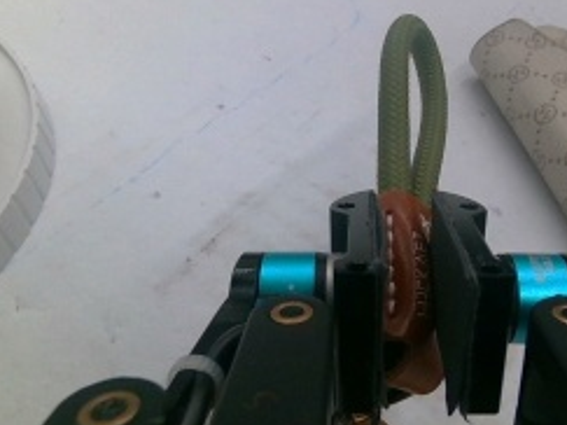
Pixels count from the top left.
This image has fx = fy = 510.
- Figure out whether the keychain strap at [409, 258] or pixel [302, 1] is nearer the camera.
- the keychain strap at [409, 258]
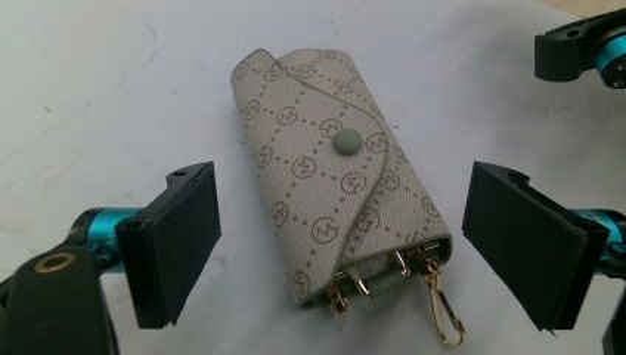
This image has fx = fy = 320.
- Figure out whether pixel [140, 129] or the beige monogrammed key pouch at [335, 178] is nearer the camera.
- the beige monogrammed key pouch at [335, 178]
